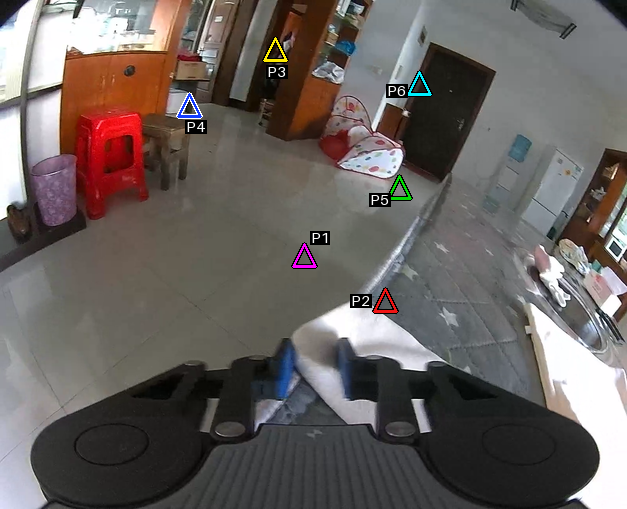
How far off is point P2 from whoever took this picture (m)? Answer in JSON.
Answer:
{"answer_m": 0.23}
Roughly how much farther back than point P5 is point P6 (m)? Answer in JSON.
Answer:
{"answer_m": 0.53}
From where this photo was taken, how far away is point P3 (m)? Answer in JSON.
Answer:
{"answer_m": 3.16}
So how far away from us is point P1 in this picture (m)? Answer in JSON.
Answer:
{"answer_m": 1.45}
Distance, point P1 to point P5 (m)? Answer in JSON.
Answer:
{"answer_m": 1.95}
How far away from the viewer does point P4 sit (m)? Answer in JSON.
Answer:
{"answer_m": 3.00}
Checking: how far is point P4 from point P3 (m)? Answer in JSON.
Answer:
{"answer_m": 1.47}
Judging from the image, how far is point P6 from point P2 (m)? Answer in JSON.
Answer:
{"answer_m": 4.58}
